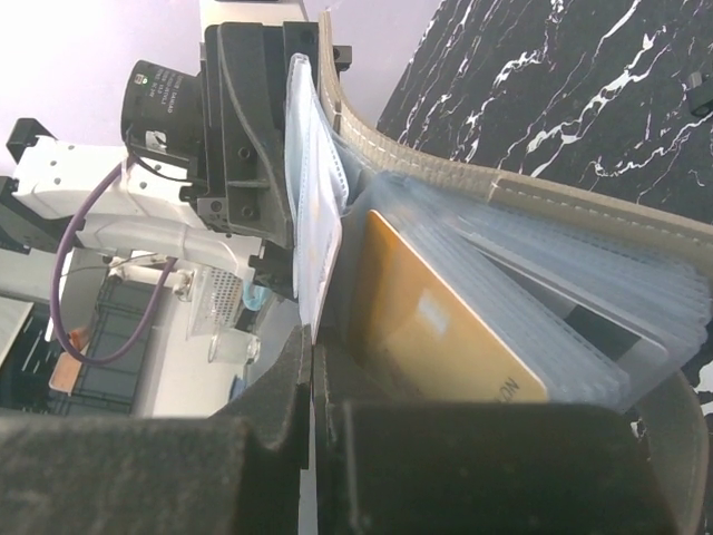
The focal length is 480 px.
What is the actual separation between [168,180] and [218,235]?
4.72 inches

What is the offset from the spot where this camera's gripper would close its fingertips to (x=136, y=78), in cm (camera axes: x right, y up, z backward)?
(-12.6, 14.0, -14.6)

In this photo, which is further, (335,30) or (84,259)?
(84,259)

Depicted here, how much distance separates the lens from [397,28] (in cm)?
69.4

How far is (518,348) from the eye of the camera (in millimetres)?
79

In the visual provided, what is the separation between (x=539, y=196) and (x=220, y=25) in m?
0.187

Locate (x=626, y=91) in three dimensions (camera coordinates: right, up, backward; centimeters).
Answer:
(17.5, 11.4, -32.6)

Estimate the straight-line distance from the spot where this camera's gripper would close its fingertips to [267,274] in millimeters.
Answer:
380

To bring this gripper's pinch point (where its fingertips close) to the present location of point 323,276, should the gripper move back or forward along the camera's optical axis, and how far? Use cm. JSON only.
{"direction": "back", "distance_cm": 3.7}

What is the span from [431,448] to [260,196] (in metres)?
0.220

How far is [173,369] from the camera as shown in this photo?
8.426ft

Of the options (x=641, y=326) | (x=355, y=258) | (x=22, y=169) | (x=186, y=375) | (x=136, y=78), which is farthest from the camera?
(x=186, y=375)

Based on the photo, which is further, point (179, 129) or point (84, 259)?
point (84, 259)

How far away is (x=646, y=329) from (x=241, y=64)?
7.92 inches

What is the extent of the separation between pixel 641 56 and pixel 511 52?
0.155m

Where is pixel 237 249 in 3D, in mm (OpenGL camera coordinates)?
(-128, 20, -511)

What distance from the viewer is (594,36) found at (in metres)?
0.367

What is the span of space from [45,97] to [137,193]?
1.491 ft

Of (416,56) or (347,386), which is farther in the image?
(416,56)

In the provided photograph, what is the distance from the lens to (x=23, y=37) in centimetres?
62.8

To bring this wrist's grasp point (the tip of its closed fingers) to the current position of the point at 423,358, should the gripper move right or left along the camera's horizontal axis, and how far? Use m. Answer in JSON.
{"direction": "right", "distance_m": 0.026}

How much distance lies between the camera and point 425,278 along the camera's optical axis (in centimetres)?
9.5

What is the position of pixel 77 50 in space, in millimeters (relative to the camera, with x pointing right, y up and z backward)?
(-392, 304, -647)

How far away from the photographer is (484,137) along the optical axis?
0.464m

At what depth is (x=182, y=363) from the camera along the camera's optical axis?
2605 millimetres

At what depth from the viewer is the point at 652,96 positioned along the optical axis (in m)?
0.308

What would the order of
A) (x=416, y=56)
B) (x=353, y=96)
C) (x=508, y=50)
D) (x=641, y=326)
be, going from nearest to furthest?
(x=641, y=326) < (x=508, y=50) < (x=416, y=56) < (x=353, y=96)
